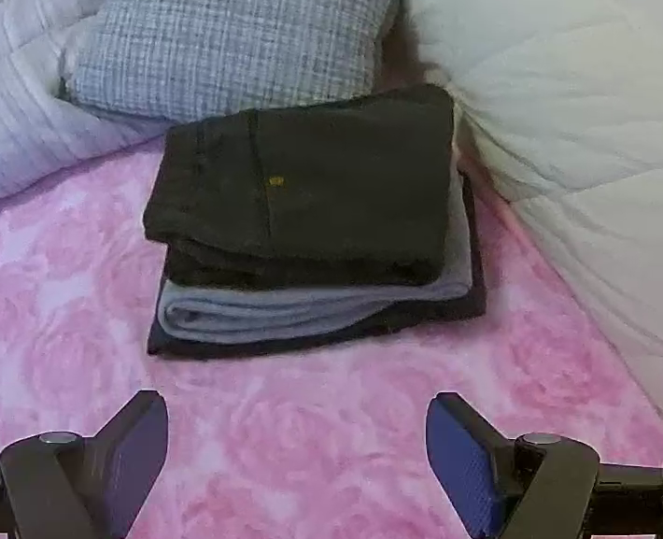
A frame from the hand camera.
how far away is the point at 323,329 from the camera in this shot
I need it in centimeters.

64.9

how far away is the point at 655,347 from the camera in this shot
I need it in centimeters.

55.2

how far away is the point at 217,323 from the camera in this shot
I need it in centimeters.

63.3

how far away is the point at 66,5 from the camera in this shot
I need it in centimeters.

98.7

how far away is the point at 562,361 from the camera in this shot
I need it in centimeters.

60.2

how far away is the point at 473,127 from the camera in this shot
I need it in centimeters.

78.8

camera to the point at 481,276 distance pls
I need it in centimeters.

65.0

